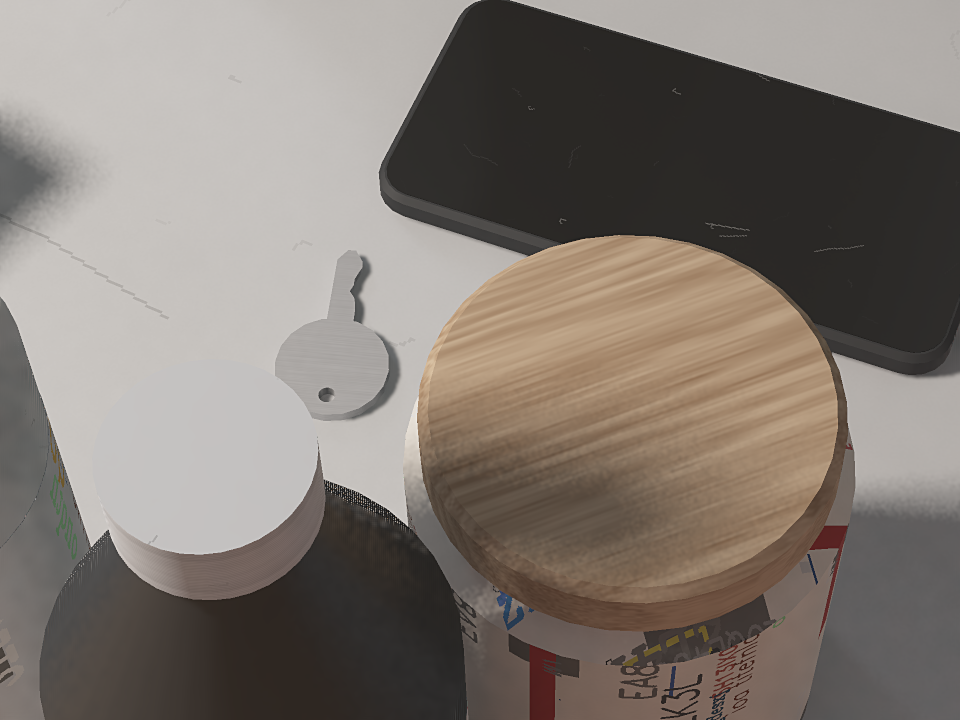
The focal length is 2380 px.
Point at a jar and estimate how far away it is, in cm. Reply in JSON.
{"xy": [633, 485], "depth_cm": 41.8}
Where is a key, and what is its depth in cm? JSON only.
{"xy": [336, 354], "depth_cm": 56.1}
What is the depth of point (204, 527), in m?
0.31
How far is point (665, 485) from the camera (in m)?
0.42
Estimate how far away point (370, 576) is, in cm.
34.5
